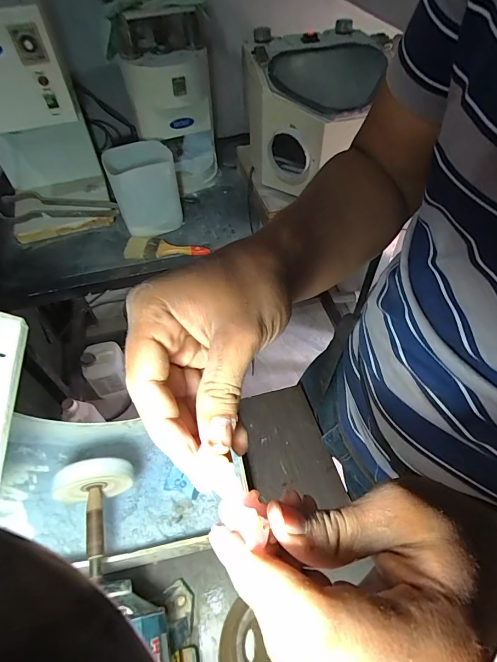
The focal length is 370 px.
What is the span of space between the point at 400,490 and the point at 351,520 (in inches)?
1.00

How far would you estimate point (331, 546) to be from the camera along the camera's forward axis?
0.495ft

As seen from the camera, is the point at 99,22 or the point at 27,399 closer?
the point at 99,22

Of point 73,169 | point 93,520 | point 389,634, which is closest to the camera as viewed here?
point 389,634

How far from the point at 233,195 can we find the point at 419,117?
792 mm

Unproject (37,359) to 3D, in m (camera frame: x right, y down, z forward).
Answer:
(-0.579, 0.079, 1.001)

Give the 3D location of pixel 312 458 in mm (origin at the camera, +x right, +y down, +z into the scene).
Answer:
(100, 201, 575)

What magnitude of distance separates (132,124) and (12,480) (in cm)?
105.3

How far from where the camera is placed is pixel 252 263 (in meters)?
0.21

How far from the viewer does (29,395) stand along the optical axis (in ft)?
3.50

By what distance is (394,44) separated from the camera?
0.77m

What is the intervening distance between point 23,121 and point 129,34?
1.047 feet

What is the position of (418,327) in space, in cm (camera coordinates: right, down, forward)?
(14.1, -0.3, 30.3)

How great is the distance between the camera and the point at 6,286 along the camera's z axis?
786 mm

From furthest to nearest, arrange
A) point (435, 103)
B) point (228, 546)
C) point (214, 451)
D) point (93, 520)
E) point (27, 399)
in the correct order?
1. point (27, 399)
2. point (93, 520)
3. point (435, 103)
4. point (214, 451)
5. point (228, 546)

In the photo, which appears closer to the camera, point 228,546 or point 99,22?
point 228,546

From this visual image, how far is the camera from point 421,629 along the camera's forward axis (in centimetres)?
11.8

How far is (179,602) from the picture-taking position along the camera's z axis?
1.491 ft

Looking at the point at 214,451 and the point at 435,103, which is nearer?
the point at 214,451

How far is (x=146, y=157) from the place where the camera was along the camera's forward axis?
862mm

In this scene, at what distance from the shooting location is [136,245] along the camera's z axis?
0.88 meters

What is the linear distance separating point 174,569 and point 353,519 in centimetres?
44.2

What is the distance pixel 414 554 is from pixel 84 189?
1.07 m
